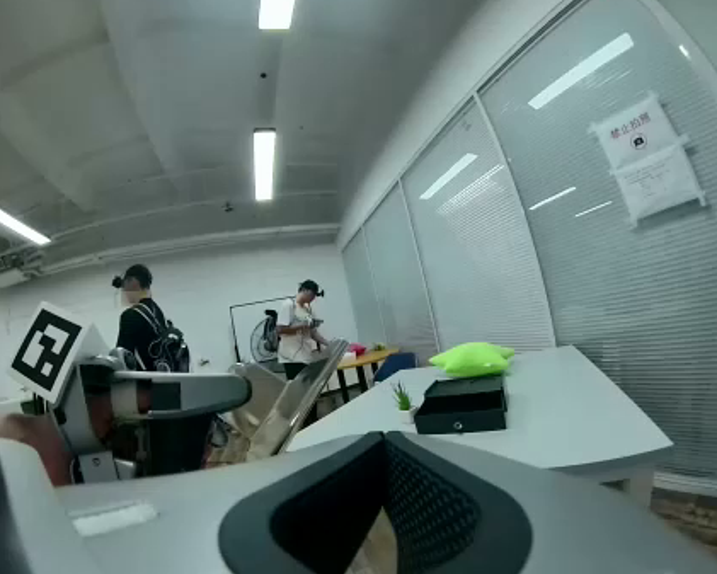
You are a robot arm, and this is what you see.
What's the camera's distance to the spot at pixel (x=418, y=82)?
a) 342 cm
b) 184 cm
b)
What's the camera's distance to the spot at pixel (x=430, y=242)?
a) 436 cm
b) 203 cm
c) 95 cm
b)
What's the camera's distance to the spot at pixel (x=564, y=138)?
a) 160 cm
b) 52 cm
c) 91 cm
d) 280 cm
c)
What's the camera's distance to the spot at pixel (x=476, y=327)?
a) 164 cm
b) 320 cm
a)
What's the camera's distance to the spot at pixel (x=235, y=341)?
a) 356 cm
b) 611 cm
a)
